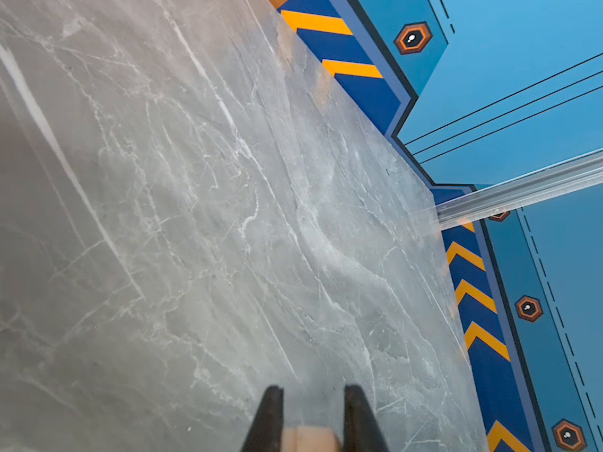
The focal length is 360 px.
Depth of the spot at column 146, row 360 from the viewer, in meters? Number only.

0.177

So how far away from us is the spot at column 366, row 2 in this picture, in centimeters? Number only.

39.0

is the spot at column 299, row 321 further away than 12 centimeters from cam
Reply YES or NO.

YES

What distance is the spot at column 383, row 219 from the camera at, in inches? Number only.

18.7

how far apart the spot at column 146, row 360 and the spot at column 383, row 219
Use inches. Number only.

14.0

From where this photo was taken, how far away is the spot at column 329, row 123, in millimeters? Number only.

420

